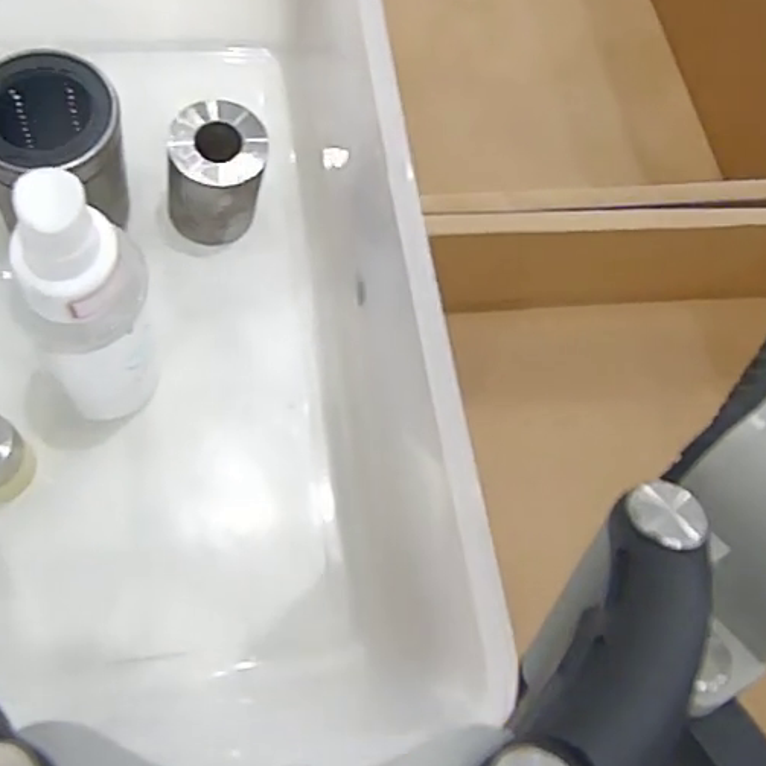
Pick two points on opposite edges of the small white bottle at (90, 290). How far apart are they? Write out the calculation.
Real span ~ 3.3 cm
Opposite edges: (25, 307), (146, 276)
Span in pixels = sqrt((146 - 25)**2 + (307 - 276)**2) = 125 px
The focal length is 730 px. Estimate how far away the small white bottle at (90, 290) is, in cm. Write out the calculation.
Depth = focal length * real span / span in pixels = 730 * 3.3 / 125 = 19.3 cm
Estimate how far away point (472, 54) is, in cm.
36.9
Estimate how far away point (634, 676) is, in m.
0.07
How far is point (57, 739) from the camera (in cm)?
6.1
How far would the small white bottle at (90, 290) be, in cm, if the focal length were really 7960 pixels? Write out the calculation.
Depth = focal length * real span / span in pixels = 7960 * 3.3 / 125 = 210.1 cm
